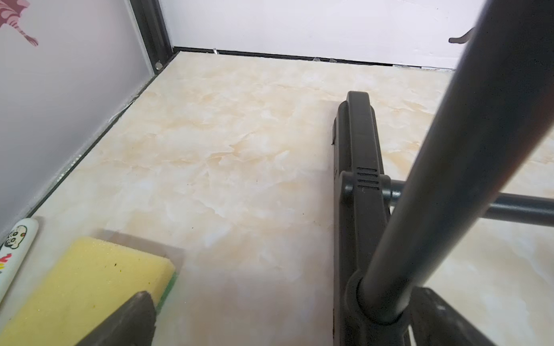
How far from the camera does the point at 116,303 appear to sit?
0.157 meters

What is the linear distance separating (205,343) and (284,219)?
89 mm

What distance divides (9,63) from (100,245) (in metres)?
0.210

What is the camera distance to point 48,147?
0.962ft

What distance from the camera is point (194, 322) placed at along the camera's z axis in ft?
0.540

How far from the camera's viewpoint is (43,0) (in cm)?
26.6

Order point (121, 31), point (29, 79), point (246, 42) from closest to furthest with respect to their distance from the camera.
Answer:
point (29, 79)
point (121, 31)
point (246, 42)

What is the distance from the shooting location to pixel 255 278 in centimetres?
18.1

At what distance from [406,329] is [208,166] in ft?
0.596

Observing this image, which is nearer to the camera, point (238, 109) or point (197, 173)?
point (197, 173)

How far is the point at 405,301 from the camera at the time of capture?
112mm

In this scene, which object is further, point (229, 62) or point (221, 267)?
point (229, 62)

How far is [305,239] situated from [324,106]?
16.1cm

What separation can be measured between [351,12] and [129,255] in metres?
0.382

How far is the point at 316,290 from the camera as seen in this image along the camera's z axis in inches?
6.96

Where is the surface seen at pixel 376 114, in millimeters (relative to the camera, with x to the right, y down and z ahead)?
(111, -62, 294)

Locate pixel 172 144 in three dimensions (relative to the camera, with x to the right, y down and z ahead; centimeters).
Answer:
(-10.2, -2.7, 26.0)

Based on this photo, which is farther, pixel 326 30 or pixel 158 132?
pixel 326 30

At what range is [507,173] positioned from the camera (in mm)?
60

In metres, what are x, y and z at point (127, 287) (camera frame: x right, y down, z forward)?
(-0.089, 0.063, 0.163)

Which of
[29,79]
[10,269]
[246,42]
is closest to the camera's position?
[10,269]

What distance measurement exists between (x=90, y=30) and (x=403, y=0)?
40.6 centimetres

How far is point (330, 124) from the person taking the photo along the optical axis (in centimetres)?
28.2
